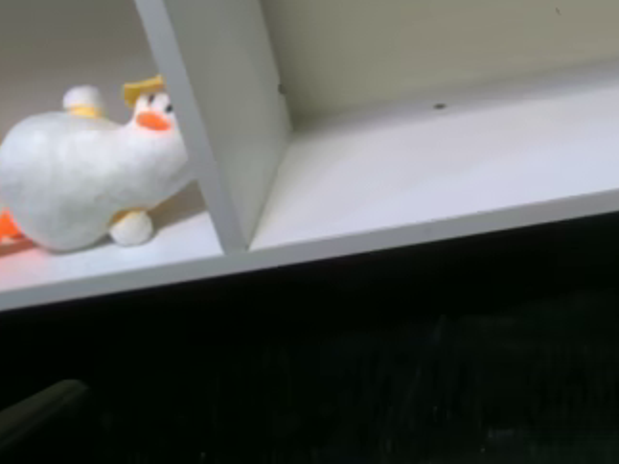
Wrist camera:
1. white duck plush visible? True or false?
True
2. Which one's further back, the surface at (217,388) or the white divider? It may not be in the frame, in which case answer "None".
The surface at (217,388)
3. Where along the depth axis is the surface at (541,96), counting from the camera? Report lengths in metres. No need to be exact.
0.42 m
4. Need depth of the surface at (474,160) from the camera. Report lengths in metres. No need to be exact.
0.36 m
